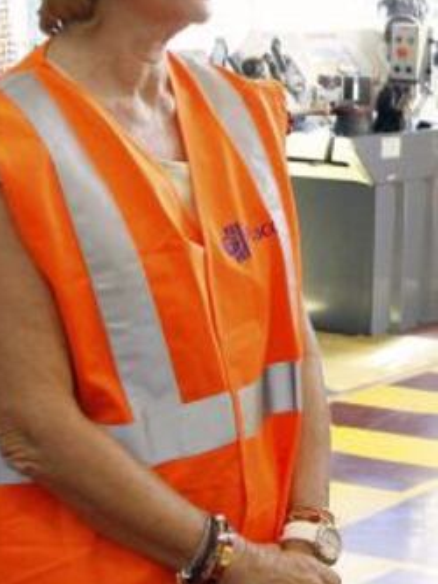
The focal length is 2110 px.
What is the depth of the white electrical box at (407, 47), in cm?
893.8
